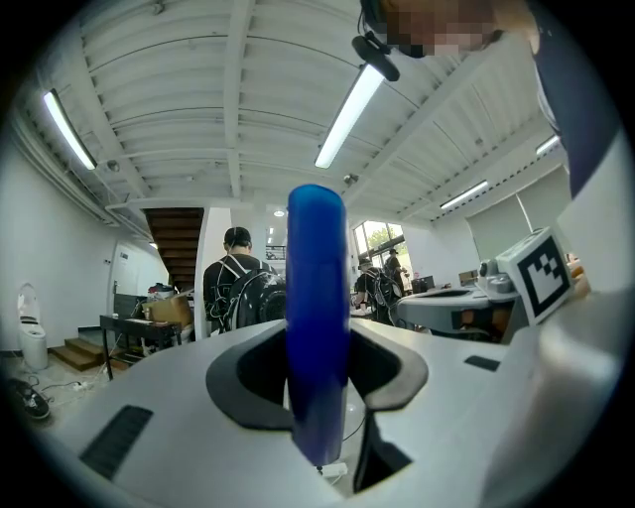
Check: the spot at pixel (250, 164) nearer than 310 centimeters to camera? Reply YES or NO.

YES

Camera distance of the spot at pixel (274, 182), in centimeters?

Approx. 219.4 centimeters

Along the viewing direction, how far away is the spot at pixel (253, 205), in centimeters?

Approx. 220.7 centimeters

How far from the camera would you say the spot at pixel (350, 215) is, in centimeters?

Approx. 298.1 centimeters

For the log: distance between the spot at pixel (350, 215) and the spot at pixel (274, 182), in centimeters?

Approx. 162.0 centimeters

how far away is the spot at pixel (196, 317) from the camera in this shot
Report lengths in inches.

Approx. 65.0 inches

